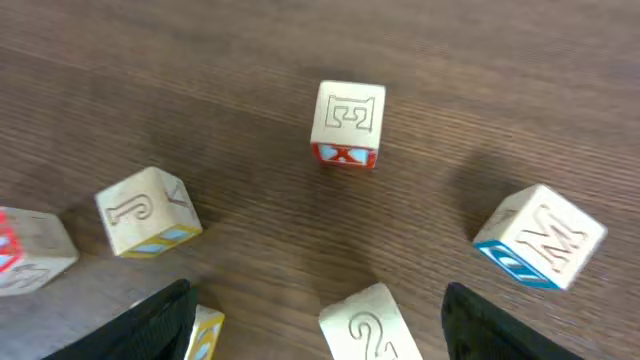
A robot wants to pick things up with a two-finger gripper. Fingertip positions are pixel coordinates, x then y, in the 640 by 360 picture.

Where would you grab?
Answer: [[496, 330], [532, 156]]

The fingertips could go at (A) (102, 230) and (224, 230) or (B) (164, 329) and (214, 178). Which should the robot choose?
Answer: A

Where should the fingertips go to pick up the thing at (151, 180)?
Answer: [[102, 246], [222, 186]]

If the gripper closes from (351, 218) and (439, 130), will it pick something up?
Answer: No

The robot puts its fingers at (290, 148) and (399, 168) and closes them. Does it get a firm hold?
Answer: Yes

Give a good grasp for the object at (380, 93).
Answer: [[297, 128], [398, 139]]

